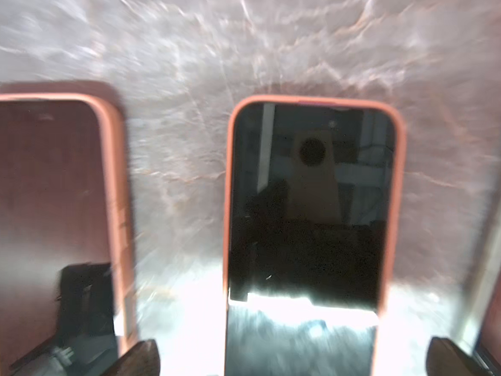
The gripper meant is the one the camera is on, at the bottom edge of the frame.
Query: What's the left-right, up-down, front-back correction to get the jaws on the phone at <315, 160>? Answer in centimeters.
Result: 1.1 centimeters to the right, 4.4 centimeters up, 5.7 centimeters forward.
